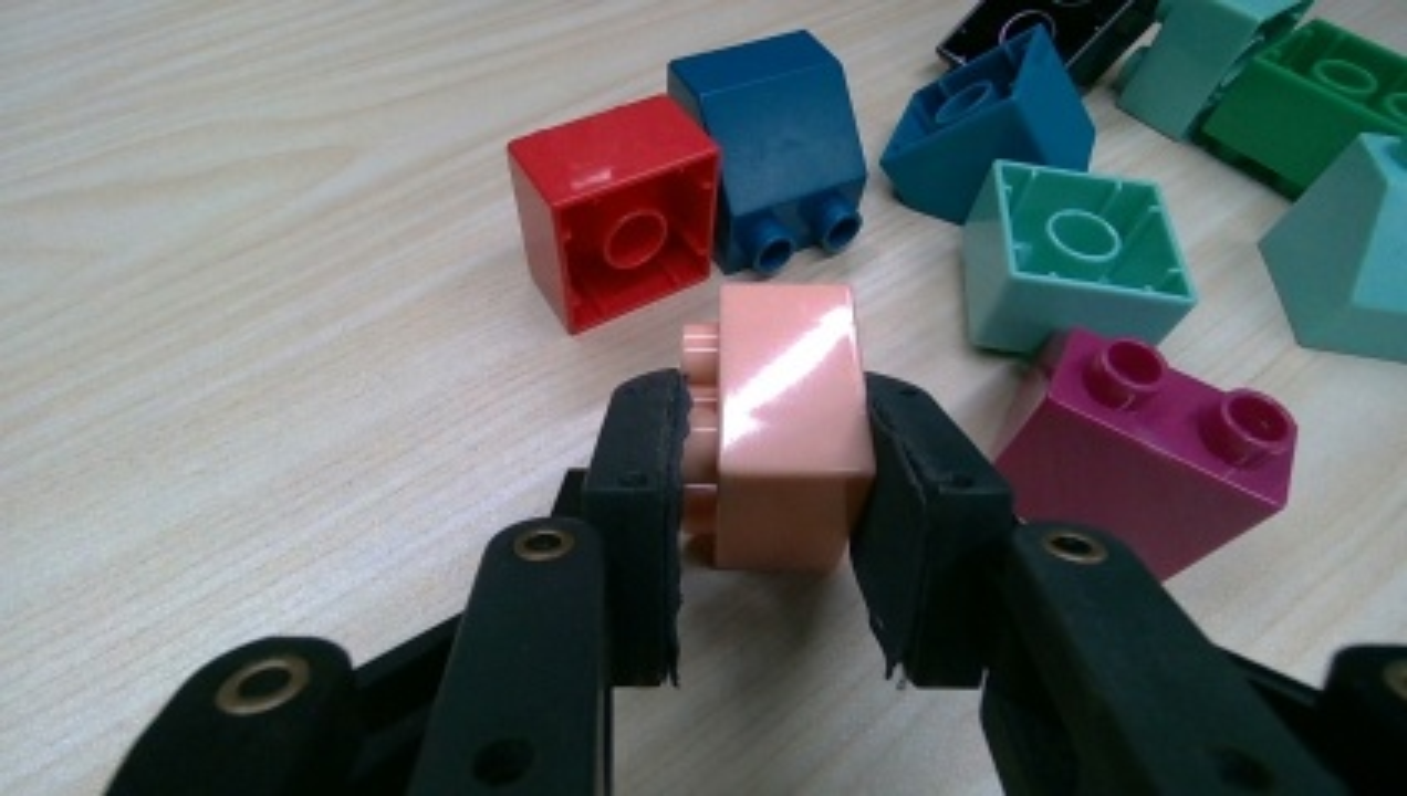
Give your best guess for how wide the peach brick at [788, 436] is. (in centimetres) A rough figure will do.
2 cm

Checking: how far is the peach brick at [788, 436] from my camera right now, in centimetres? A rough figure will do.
9 cm

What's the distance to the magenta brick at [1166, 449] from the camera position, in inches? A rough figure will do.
4 in

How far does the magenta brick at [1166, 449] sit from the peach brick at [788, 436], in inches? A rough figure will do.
2 in

